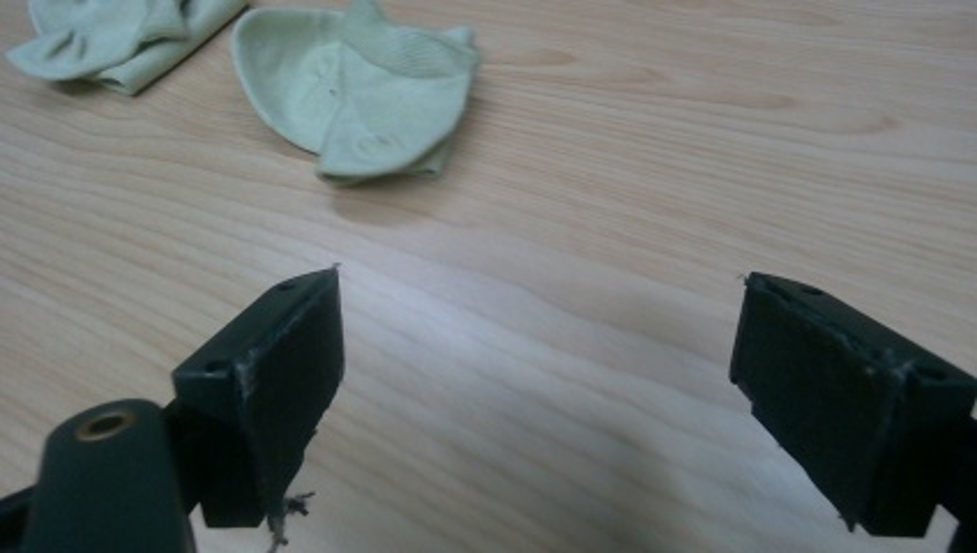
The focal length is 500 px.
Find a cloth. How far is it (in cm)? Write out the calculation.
Location: (353, 79)
Opposite edges: (252, 101), (472, 80)
Span in the image = √((472 - 252)² + (101 - 80)²) = 221 px
Real span ≈ 8.4 cm
Depth = focal length × real span / span in the image = 500 × 8.4 / 221 = 19.0 cm
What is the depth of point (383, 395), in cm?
13.4
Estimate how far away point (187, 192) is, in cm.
18.1
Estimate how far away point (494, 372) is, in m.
0.136
